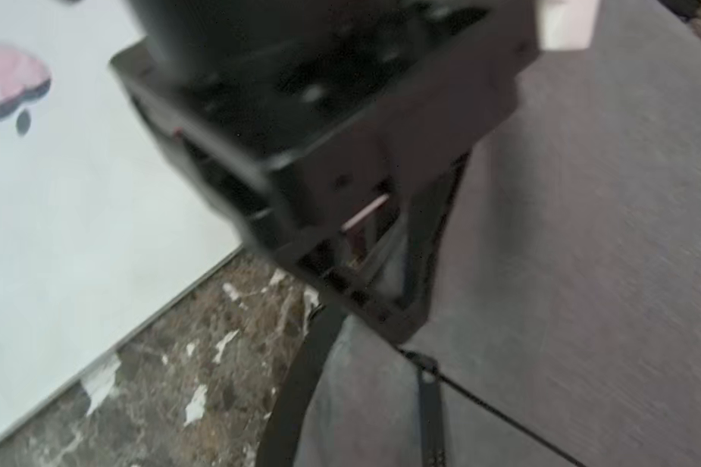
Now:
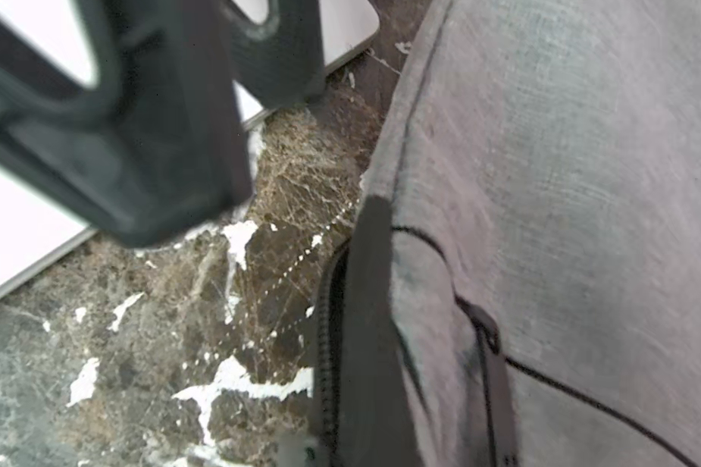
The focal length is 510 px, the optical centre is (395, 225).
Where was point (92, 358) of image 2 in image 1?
[201, 385]
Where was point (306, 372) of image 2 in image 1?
hidden
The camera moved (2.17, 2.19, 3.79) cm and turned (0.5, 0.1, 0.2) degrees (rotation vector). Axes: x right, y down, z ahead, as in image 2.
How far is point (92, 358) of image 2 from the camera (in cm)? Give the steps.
Same point in image 1: (201, 385)
Lens distortion: small, but non-square pixels can throw off triangulation
Depth ≈ 17.1 cm
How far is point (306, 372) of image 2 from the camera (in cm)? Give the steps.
Same point in image 1: hidden, so can't triangulate
Depth ≈ 19.0 cm
